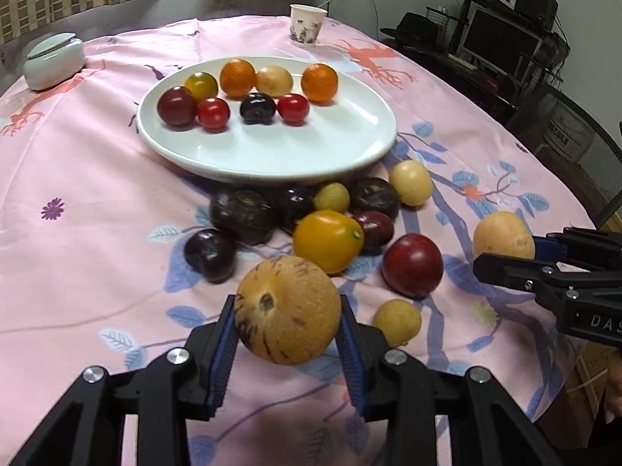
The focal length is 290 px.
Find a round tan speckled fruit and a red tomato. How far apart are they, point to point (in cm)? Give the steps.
Round tan speckled fruit: pixel (286, 308), depth ≈ 9.4 cm
Red tomato: pixel (292, 105), depth ≈ 26.1 cm
Difference across the image ≈ 14.4 cm
Depth difference = 26.1 - 9.4 = 16.7 cm
Total distance = sqrt(difference across the image^2 + depth difference^2) = sqrt(14.4^2 + 16.7^2) = 22.1 cm
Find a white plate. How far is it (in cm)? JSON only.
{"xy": [350, 133], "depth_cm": 28.0}
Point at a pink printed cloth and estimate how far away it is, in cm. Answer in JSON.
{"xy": [48, 267], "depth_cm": 15.5}
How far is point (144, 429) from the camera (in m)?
0.05
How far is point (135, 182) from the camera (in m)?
0.22
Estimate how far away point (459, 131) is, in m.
0.32
